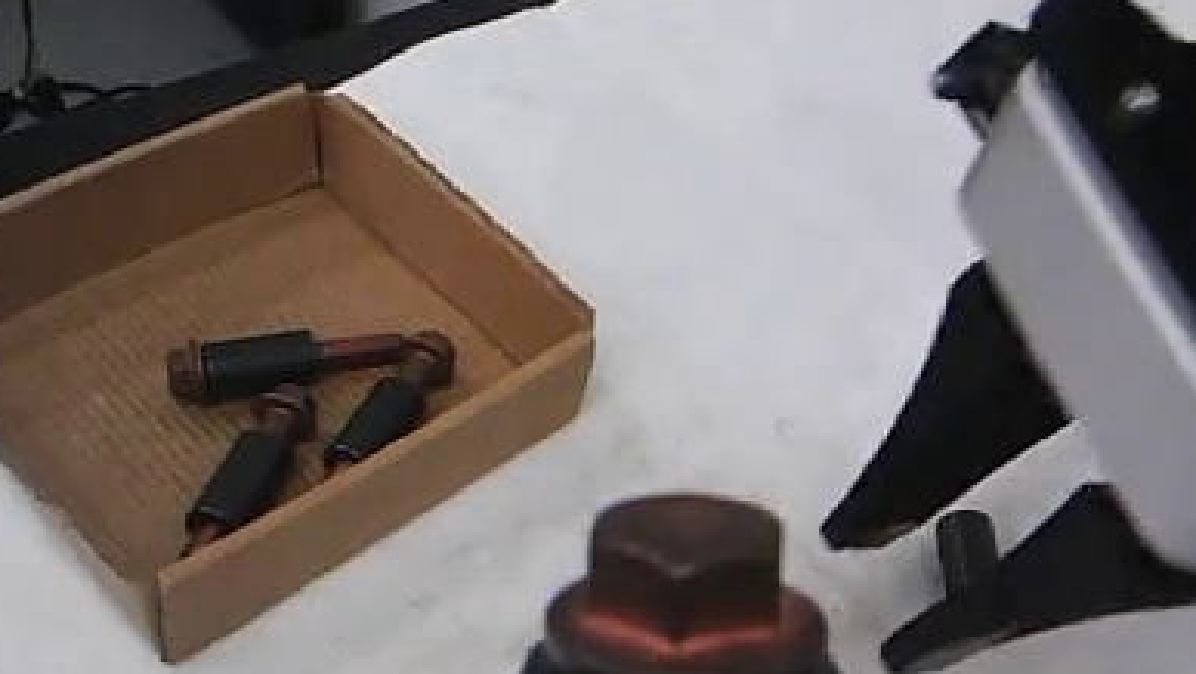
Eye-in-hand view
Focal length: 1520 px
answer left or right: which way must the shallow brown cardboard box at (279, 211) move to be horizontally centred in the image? right
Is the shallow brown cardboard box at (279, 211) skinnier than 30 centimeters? yes
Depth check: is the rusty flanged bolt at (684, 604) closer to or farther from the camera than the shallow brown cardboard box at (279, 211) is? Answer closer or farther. closer
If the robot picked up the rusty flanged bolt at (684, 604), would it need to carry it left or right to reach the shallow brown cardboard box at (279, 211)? left
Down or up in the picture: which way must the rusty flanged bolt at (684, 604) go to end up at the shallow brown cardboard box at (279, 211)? up
